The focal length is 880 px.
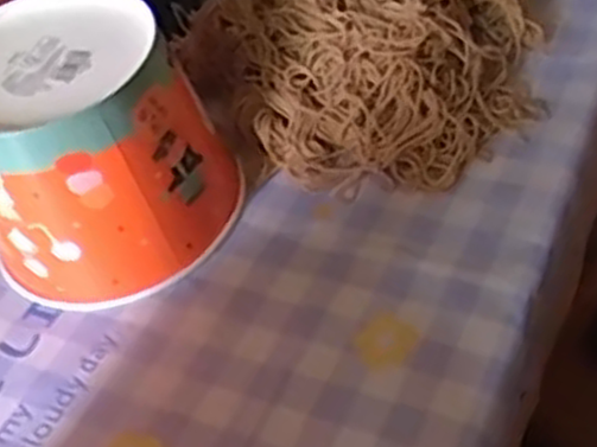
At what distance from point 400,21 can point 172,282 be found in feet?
0.758

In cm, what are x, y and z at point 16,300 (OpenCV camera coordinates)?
(-17.3, 4.7, 58.5)

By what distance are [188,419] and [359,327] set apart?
10.6 cm

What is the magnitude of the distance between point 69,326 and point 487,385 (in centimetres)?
25.7

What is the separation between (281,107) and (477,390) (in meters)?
0.237

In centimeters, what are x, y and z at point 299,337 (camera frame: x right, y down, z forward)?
(0.2, 6.6, 52.2)

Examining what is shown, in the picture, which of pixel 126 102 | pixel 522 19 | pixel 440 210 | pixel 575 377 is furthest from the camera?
pixel 575 377

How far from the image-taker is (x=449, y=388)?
479 mm

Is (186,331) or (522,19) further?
(522,19)

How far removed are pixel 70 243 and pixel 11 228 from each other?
3.5 cm

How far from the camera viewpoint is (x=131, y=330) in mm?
551

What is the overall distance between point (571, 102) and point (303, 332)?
0.254 m

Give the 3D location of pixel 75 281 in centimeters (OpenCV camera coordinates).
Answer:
(-13.2, 3.4, 55.9)

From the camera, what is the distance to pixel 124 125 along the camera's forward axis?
0.500 metres

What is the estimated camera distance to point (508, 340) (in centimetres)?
49.0

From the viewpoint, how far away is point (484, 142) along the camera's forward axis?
583 millimetres

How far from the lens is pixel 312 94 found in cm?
60.1

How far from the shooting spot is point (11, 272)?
590mm

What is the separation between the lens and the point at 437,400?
1.558 ft

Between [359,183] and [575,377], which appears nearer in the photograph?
[359,183]

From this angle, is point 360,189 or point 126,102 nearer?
point 126,102

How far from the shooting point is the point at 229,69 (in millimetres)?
635

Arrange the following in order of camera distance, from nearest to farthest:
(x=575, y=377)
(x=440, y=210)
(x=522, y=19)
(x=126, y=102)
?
(x=126, y=102), (x=440, y=210), (x=522, y=19), (x=575, y=377)
